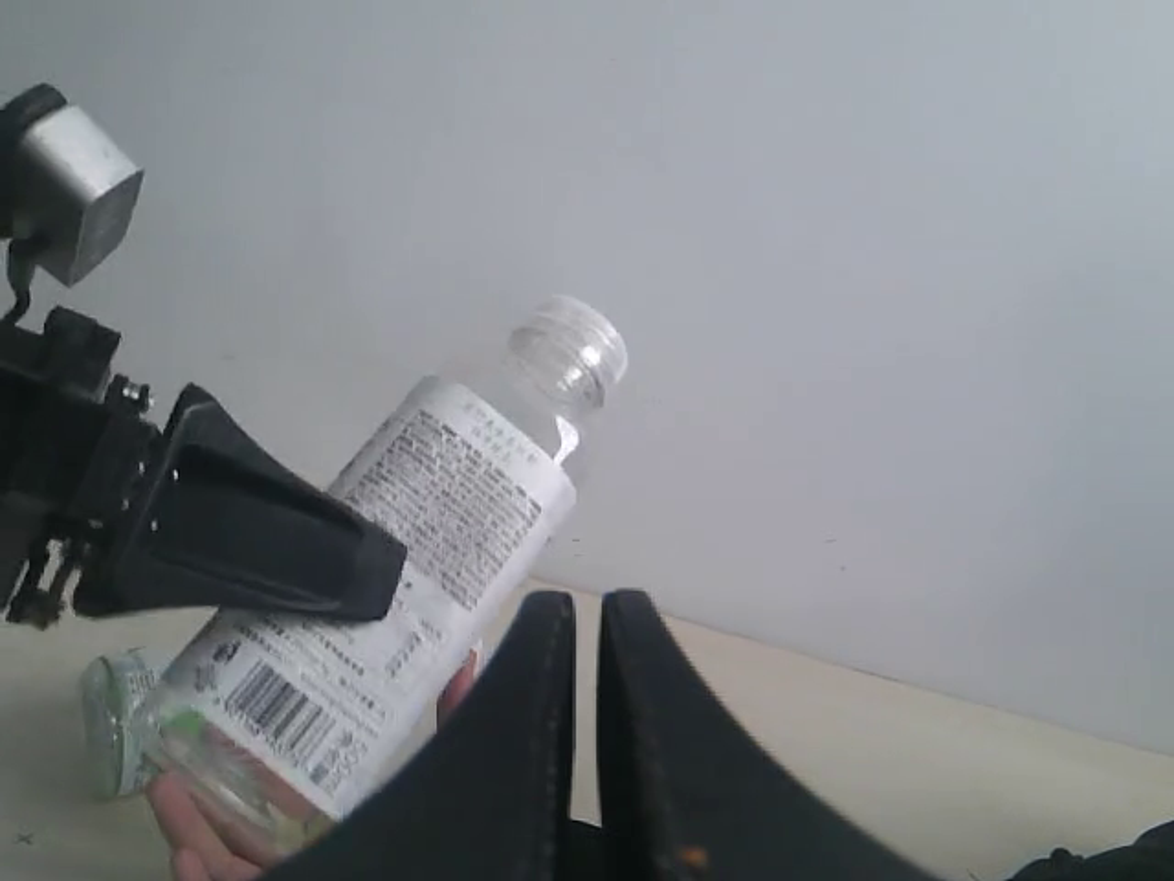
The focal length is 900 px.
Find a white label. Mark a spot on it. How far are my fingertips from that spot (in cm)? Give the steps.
Where the fingertips would meet: pixel (580, 644), depth: about 12.0 cm
White label: pixel (320, 698), depth: about 23.7 cm
Forward = object depth - fingertip depth = 23.7 - 12.0 = 11.7 cm
Right of the fingertips: about -6.8 cm
Down from the fingertips: about 4.5 cm
Straight-line distance = sqrt(forward^2 + right^2 + down^2) = sqrt(11.7^2 + (-6.8)^2 + 4.5^2) = 14.3 cm
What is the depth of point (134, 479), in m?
0.212
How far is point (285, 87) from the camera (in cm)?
69.9
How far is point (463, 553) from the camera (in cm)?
25.7
